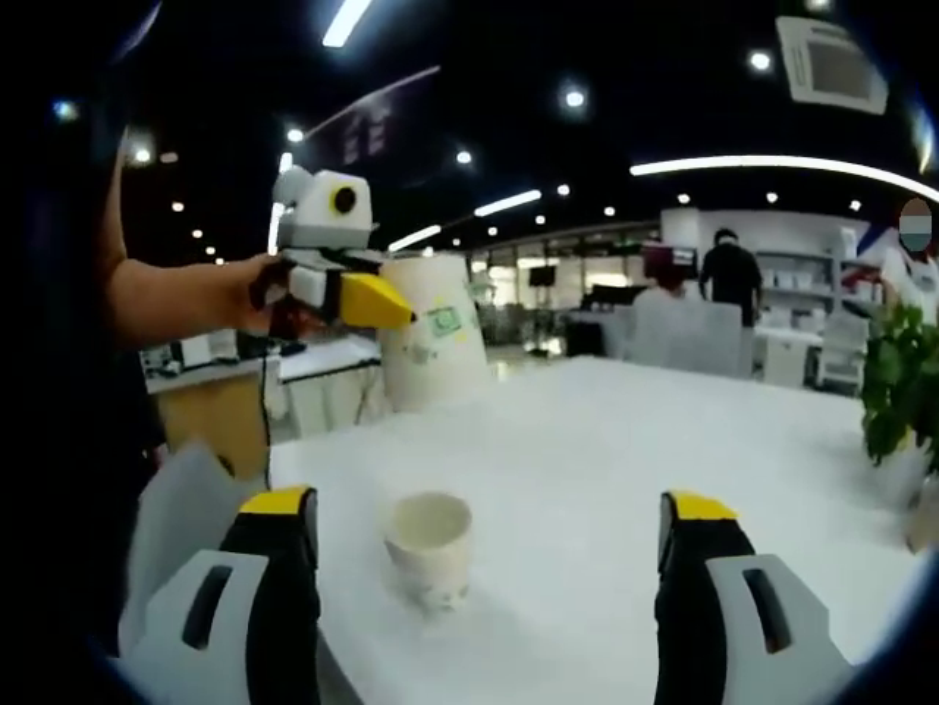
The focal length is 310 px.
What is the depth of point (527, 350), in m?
5.503
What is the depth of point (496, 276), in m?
5.656
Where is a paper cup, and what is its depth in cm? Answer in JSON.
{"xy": [435, 363], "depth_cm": 16.2}
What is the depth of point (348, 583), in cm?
23.8
